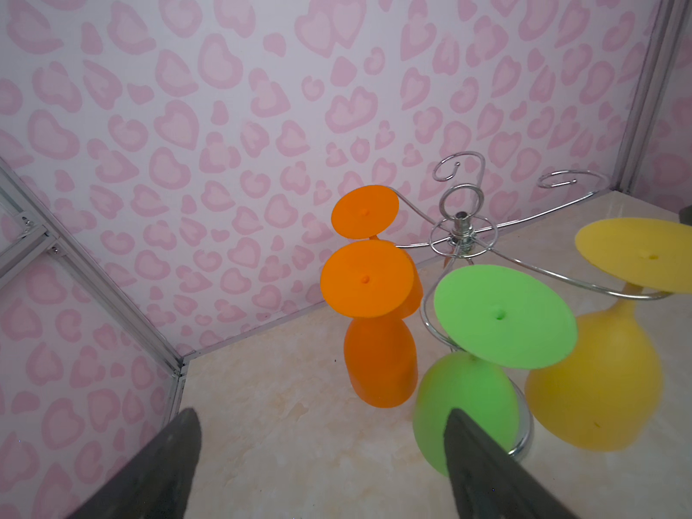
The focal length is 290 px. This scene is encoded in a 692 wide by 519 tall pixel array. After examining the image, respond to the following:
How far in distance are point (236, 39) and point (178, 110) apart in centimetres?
14.7

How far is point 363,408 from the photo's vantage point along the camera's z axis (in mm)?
511

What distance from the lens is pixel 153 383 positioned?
65.2 centimetres

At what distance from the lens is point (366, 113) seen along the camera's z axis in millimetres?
560

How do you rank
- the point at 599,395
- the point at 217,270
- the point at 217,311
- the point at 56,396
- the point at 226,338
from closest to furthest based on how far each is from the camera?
1. the point at 599,395
2. the point at 56,396
3. the point at 217,270
4. the point at 217,311
5. the point at 226,338

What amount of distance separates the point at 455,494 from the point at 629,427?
253 mm

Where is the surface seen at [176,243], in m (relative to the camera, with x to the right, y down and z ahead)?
(-0.361, -0.032, 0.583)

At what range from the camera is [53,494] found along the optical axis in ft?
1.280

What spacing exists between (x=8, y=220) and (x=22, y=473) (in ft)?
1.223

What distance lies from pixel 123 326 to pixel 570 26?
106.0 cm

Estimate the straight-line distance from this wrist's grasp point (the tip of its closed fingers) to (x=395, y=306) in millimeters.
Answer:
133

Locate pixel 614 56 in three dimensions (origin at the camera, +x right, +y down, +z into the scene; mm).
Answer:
(521, -372, 623)

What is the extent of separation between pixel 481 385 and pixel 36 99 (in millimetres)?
697

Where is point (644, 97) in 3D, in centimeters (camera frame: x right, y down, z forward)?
(61.6, -31.4, 66.9)

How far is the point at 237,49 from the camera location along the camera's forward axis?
1.506 feet

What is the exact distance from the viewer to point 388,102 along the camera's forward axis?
0.561 meters

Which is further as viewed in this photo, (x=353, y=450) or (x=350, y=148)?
(x=350, y=148)

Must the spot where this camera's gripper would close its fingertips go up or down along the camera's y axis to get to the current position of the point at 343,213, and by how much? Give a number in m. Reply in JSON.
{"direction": "up", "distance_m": 0.100}

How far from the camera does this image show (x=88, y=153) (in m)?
0.465

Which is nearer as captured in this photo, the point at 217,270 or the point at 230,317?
the point at 217,270

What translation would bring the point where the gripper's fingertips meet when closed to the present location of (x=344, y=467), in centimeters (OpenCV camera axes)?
(0.5, 25.0, 35.7)

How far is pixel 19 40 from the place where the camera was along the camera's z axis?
1.234 ft

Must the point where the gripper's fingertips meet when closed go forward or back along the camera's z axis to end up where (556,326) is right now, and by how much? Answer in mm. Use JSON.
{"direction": "forward", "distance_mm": 84}

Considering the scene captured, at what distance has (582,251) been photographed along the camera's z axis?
0.702 feet

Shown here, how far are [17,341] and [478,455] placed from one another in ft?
2.092

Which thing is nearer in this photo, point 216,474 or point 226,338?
point 216,474

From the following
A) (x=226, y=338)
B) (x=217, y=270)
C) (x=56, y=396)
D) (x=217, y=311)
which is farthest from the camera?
(x=226, y=338)
